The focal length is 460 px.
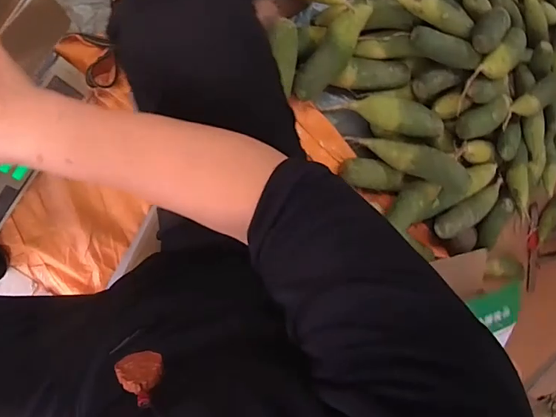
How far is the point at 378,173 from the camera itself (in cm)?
84.2

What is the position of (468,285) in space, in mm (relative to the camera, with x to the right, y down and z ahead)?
(463, 192, 1003)

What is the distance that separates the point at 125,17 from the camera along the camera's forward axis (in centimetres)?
33.3

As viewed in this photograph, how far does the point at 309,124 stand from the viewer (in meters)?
0.83

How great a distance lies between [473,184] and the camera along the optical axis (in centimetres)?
80.9

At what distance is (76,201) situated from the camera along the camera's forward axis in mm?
705

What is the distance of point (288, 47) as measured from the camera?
705mm

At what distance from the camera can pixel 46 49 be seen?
0.41 metres

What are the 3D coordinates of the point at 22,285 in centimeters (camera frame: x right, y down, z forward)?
(-44.3, 15.5, 71.6)

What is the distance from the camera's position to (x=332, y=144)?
84.5 cm

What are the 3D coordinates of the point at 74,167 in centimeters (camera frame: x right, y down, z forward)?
(-12.8, -2.5, 26.6)

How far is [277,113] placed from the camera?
398mm
